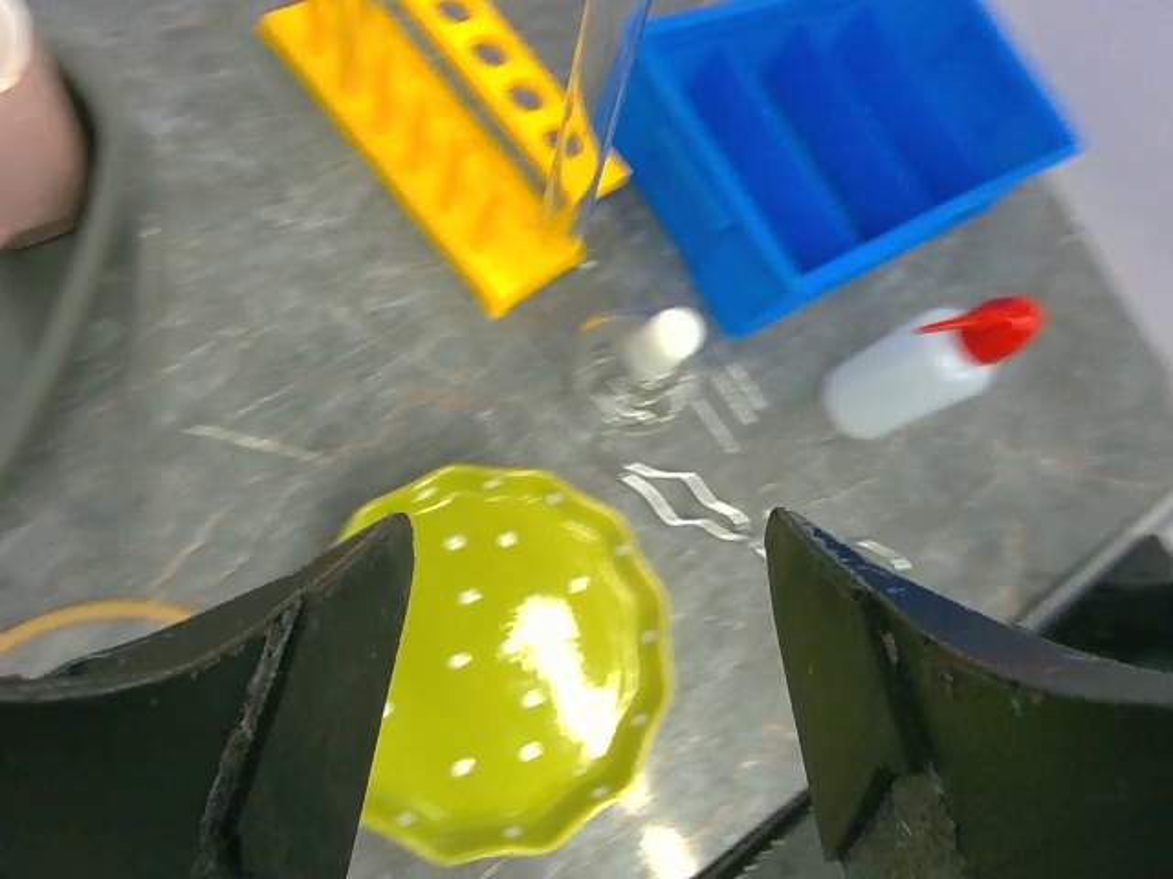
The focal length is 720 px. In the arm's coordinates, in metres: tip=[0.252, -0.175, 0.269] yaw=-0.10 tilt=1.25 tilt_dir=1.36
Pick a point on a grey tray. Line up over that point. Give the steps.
Grey tray: at (46, 279)
Where the gripper would land: (437, 637)
Error right in the image ≈ -0.211 m
Error up in the image ≈ 0.171 m
Image right, in the arm's axes = (cos(yaw), sin(yaw)) = (cos(-0.10), sin(-0.10)) = (0.995, -0.100)
Image up, in the arm's axes = (-sin(yaw), cos(yaw)) = (0.100, 0.995)
Move = error right × image right + error up × image up = -0.211 × (0.995, -0.100) + 0.171 × (0.100, 0.995) = (-0.193, 0.191) m
Target = tip + move = (0.252, -0.175) + (-0.193, 0.191) = (0.059, 0.016) m
Distance to move = √((-0.193)² + 0.191²) = 0.272 m
Lined up already (within 0.02 m)? 0.272 ≥ 0.02, so no
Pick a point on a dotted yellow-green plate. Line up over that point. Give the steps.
Dotted yellow-green plate: at (532, 685)
Where the gripper would land: (437, 637)
Error right in the image ≈ 0.052 m
Error up in the image ≈ -0.023 m
Image right, in the arm's axes = (cos(yaw), sin(yaw)) = (cos(-0.10), sin(-0.10)) = (0.995, -0.100)
Image up, in the arm's axes = (-sin(yaw), cos(yaw)) = (0.100, 0.995)
Move = error right × image right + error up × image up = 0.052 × (0.995, -0.100) + (-0.023) × (0.100, 0.995) = (0.049, -0.028) m
Target = tip + move = (0.252, -0.175) + (0.049, -0.028) = (0.301, -0.203) m
Distance to move = √(0.049² + (-0.028)²) = 0.056 m
Lined up already (within 0.02 m)? 0.056 ≥ 0.02, so no
